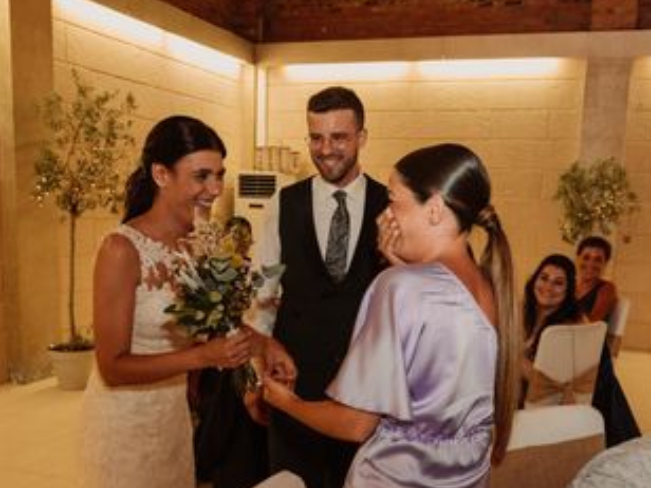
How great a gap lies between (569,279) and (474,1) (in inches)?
217

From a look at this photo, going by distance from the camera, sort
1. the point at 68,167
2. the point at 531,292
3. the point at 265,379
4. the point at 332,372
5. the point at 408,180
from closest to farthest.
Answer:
the point at 408,180 < the point at 265,379 < the point at 332,372 < the point at 531,292 < the point at 68,167

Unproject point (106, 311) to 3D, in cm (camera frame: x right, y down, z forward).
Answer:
(-57, 18, 192)

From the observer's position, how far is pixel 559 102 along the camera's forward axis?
28.2 feet

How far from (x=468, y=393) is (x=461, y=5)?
26.0 feet

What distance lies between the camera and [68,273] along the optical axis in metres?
6.48

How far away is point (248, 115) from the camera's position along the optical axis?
949 centimetres

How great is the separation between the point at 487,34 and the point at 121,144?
4.30 m

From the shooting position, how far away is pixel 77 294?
648 cm

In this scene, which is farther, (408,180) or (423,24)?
(423,24)

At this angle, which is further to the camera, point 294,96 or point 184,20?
point 294,96

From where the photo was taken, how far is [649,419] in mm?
5564

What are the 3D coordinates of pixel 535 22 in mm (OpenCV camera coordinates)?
(2278, -2386, 8669)

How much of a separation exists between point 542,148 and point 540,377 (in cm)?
536

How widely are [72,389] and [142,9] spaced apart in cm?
364

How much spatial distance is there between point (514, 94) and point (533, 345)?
5.05 meters

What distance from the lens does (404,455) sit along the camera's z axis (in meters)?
1.63

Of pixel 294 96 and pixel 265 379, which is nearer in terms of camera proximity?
pixel 265 379

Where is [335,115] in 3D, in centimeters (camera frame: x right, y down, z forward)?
(3, -42, 256)

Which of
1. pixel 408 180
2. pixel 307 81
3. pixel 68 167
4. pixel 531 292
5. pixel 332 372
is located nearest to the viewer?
pixel 408 180

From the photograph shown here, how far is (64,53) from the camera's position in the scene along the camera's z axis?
6368 millimetres

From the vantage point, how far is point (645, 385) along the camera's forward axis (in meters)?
6.75

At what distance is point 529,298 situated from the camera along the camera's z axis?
4286mm
